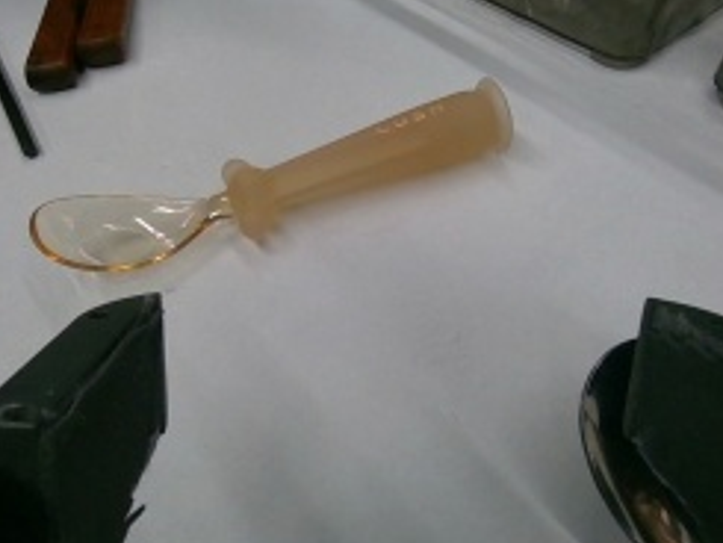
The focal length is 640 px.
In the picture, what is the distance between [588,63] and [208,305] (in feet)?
0.473

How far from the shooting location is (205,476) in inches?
5.16

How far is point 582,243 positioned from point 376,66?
9.6 cm

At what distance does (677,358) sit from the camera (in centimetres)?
8.4

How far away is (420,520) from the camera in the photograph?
0.124m

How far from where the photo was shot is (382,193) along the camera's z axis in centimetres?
18.1

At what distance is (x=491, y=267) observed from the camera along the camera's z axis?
6.37 inches

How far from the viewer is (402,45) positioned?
0.224 meters

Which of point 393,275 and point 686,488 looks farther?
point 393,275

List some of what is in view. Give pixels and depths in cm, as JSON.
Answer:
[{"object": "amber spoon", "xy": [299, 178], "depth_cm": 17.3}]

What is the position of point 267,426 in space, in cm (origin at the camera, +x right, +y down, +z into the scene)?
(-2.1, 3.4, 13.8)

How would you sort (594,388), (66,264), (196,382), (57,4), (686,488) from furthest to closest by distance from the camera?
(57,4) → (66,264) → (196,382) → (594,388) → (686,488)

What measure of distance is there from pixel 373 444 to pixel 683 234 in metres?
0.095

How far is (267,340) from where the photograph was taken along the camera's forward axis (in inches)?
5.97

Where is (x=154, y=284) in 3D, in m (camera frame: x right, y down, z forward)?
(-0.054, 0.003, 0.164)

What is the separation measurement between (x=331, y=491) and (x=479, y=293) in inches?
2.34

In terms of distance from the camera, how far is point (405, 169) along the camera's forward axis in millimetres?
178
